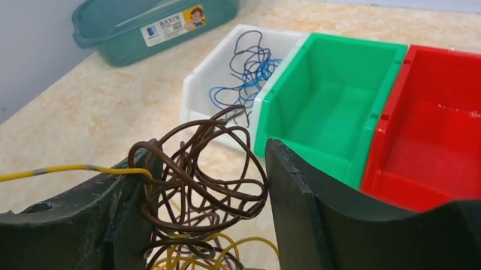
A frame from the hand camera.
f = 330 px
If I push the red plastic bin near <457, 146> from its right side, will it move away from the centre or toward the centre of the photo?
toward the centre
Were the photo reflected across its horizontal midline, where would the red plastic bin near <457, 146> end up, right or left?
right
